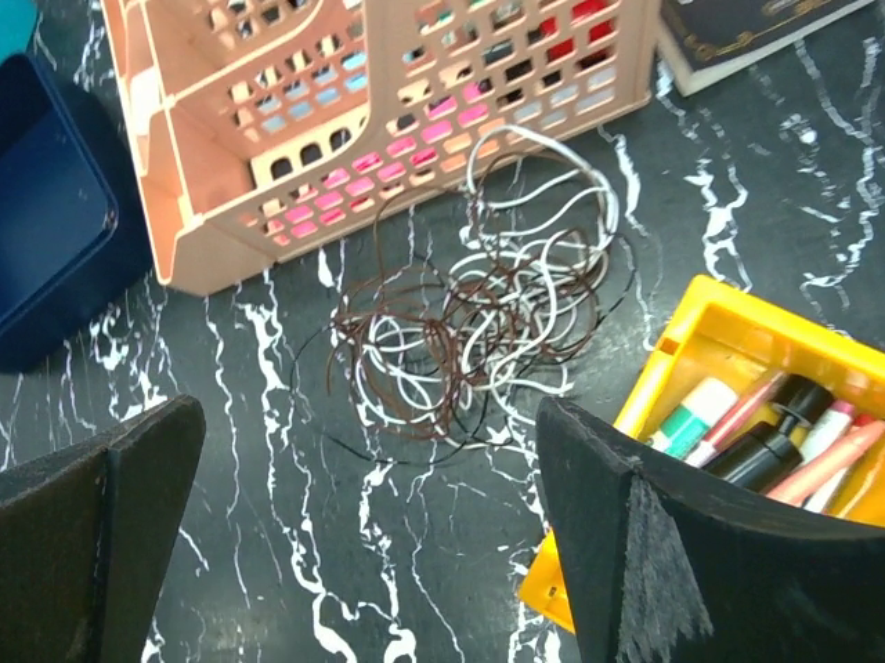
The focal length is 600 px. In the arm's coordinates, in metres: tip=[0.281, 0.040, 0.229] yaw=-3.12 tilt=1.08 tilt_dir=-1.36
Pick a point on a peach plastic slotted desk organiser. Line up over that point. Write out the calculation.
Peach plastic slotted desk organiser: pixel (311, 104)
Spot straight below the gripper: (504, 426)
Error right in the picture ~ -0.112 m
Error up in the picture ~ 0.210 m
Picture right, in the arm's axes = (cos(yaw), sin(yaw)) = (cos(-3.12), sin(-3.12)) = (-1.000, -0.022)
Picture up, in the arm's axes = (-sin(yaw), cos(yaw)) = (0.022, -1.000)
Move = error right * picture right + error up * picture up = -0.112 * (-1.000, -0.022) + 0.210 * (0.022, -1.000) = (0.117, -0.208) m
New position = tip + move = (0.281, 0.040) + (0.117, -0.208) = (0.398, -0.168) m
Length of the move = sqrt(0.117**2 + (-0.208)**2) = 0.239 m
Lined up before moving (within 0.02 m)? 0.239 >= 0.02, so no
